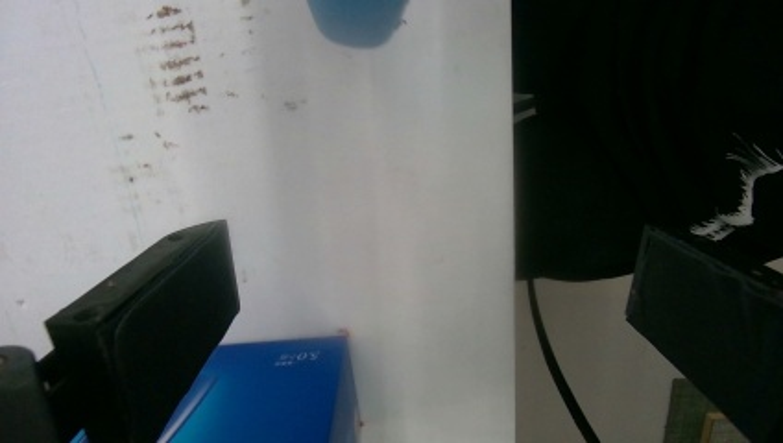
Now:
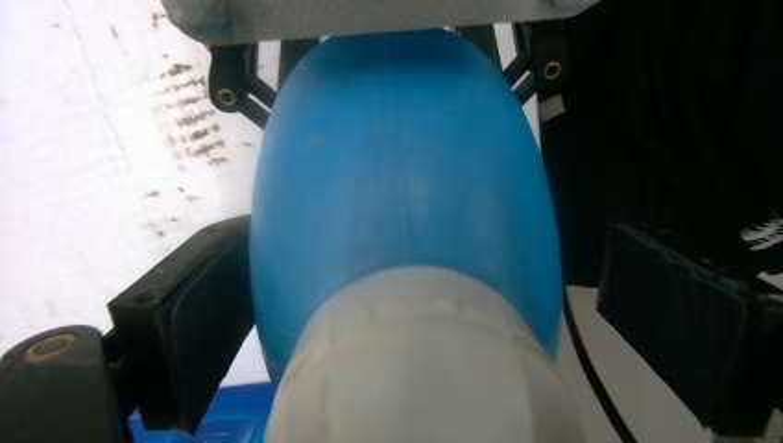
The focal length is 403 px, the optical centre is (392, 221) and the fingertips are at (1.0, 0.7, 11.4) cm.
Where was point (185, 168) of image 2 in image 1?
[164, 113]
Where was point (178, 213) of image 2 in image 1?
[152, 159]
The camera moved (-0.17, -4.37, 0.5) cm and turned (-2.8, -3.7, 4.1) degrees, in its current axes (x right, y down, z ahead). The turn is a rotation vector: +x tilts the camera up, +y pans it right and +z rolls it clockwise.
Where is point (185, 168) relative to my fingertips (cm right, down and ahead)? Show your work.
Same point in image 1: (164, 113)
Lens distortion: small
Without the rotation = (164, 113) rotated by (2.8, 3.7, -4.1) degrees = (187, 111)
Parallax in y = 111 - 168 = -57 px
Pixels from centre = 111 - 221 = -110 px
Depth = (focal length * move down - pixels from centre * move ahead) / parallax = (403 * (-4.37) - (-110) * 0.5) / (-57) = (-1761.11 - (-55)) / (-57) = -1706.11 / (-57) = 29.9 cm
Right of the camera = (x - centre x) * depth / focal length = (185 - 392) * 29.9 / 403 = -15.4 cm
Down from the camera = (y - centre y) * depth / focal length = (168 - 221) * 29.9 / 403 = -3.9 cm
Offset = (right, down, depth) - fingertips = (-15.4, -3.9, 29.9) - (1.0, 0.7, 11.4) = (-16.4, -4.6, 18.5) cm
Between the fingers? no
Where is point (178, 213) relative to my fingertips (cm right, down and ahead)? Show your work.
Same point in image 1: (152, 159)
Lens distortion: small
Without the rotation = (152, 159) rotated by (2.8, 3.7, -4.1) degrees = (180, 157)
Parallax in y = 157 - 213 = -56 px
Pixels from centre = 157 - 221 = -64 px
Depth = (focal length * move down - pixels from centre * move ahead) / parallax = (403 * (-4.37) - (-64) * 0.5) / (-56) = (-1761.11 - (-32)) / (-56) = -1729.11 / (-56) = 30.9 cm
Right of the camera = (x - centre x) * depth / focal length = (178 - 392) * 30.9 / 403 = -16.4 cm
Down from the camera = (y - centre y) * depth / focal length = (213 - 221) * 30.9 / 403 = -0.6 cm
Offset = (right, down, depth) - fingertips = (-16.4, -0.6, 30.9) - (1.0, 0.7, 11.4) = (-17.4, -1.3, 19.5) cm
Between the fingers? no
